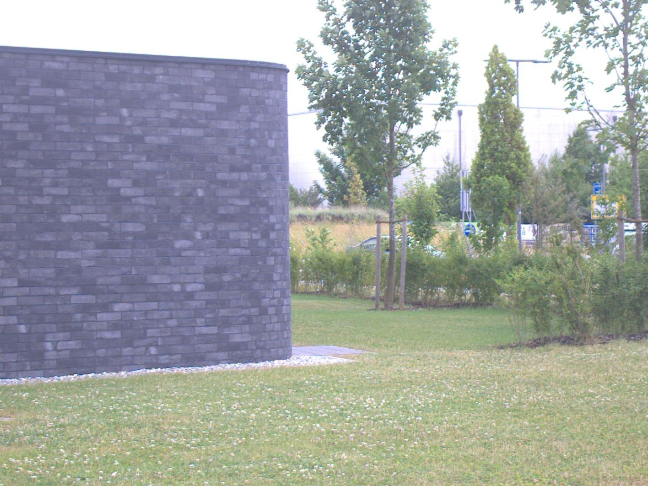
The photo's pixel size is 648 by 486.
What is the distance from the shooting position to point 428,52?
80.2 ft

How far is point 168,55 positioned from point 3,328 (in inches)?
116

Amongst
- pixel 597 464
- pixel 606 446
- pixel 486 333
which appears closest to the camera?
pixel 597 464

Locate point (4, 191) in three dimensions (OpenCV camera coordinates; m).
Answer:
(-2.80, -0.45, 13.72)

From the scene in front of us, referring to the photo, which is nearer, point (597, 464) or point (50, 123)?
point (597, 464)

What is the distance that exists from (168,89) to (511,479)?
7.24m

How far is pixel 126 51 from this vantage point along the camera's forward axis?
14290mm

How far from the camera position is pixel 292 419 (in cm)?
1071

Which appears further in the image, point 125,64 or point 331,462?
point 125,64

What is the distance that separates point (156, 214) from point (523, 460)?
20.8 ft

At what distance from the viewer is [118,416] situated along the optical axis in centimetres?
1110

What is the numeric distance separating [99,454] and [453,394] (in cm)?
374

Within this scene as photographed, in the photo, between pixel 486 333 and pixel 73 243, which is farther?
pixel 486 333

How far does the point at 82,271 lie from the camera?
14071 millimetres

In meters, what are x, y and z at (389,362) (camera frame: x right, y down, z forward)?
(0.64, 1.16, 15.25)

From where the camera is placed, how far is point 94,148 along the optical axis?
557 inches

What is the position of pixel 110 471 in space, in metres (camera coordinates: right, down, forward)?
(-1.20, 1.28, 8.85)

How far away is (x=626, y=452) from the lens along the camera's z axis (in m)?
9.11

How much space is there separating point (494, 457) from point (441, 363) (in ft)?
19.5

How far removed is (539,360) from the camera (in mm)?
15020

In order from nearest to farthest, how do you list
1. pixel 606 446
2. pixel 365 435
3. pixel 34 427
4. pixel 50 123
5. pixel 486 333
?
pixel 606 446, pixel 365 435, pixel 34 427, pixel 50 123, pixel 486 333

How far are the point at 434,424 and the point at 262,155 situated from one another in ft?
17.5

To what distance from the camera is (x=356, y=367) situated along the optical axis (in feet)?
48.3
